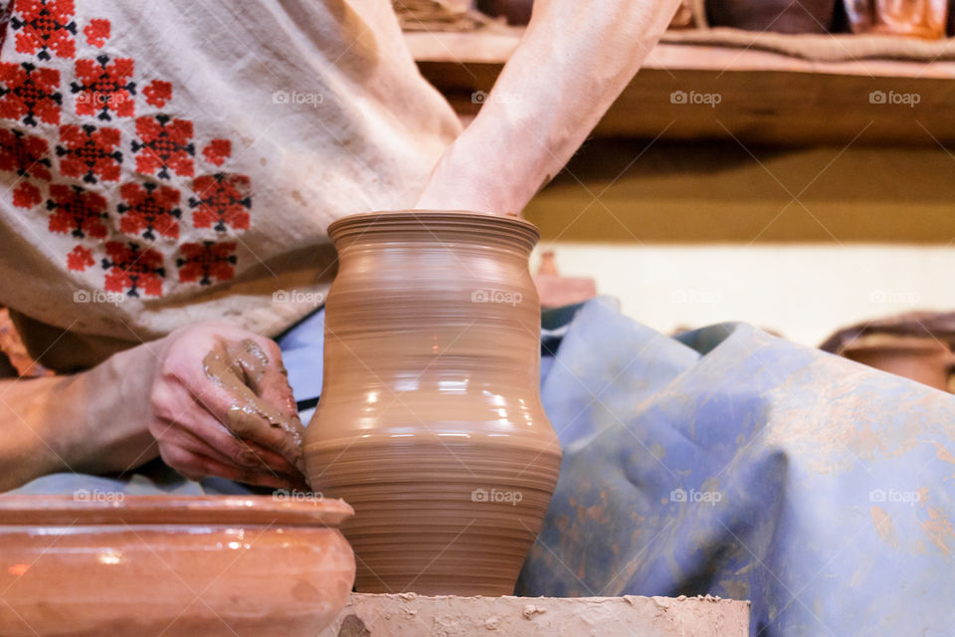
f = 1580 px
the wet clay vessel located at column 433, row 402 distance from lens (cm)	102.9
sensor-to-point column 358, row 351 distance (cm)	105.8
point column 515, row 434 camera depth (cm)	103.5
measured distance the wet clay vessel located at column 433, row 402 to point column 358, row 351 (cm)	6.7
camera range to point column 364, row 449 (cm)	102.7
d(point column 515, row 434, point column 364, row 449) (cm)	9.9
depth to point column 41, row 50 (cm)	126.9
